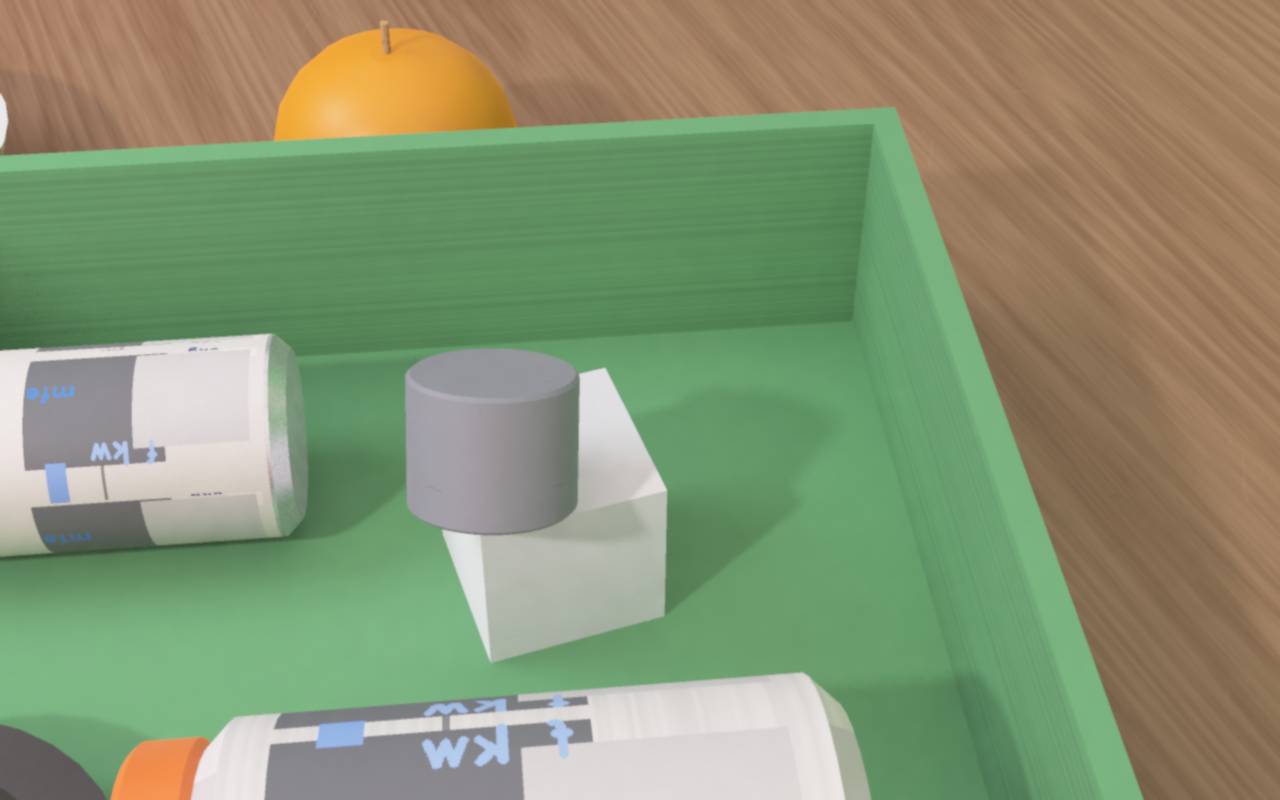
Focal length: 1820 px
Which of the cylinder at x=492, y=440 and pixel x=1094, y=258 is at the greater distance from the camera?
pixel x=1094, y=258
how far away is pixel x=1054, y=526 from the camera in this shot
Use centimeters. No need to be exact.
50
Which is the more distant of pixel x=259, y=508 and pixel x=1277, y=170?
pixel x=1277, y=170
